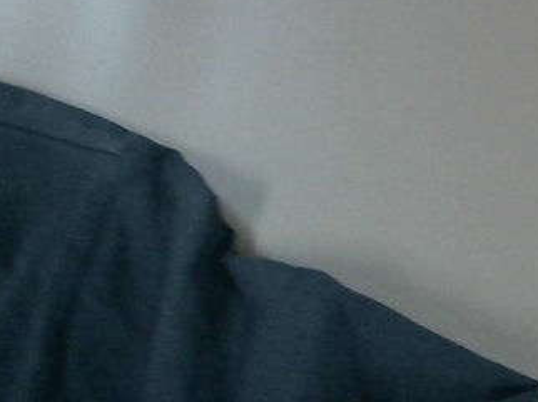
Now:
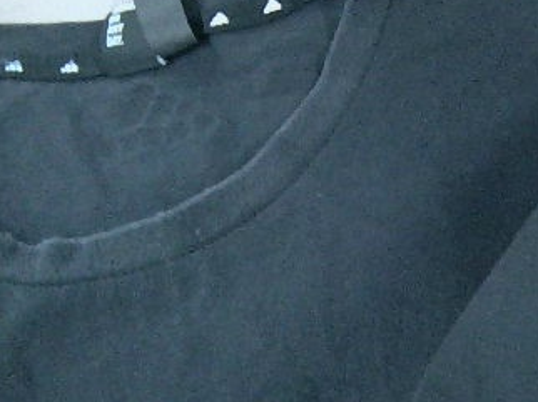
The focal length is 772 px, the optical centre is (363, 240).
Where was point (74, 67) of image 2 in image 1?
out of view
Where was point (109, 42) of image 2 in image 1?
out of view
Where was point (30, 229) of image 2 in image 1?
out of view
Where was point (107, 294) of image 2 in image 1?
out of view
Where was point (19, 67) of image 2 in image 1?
out of view
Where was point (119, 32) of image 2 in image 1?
out of view
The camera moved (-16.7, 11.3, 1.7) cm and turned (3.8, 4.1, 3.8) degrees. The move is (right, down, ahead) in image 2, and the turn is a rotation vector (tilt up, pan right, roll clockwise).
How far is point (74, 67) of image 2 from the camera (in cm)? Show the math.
Same point in image 1: out of view, so can't triangulate
Depth by eye ≈ 30.7 cm
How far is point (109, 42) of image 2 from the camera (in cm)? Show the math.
Same point in image 1: out of view, so can't triangulate
Depth by eye ≈ 30.7 cm
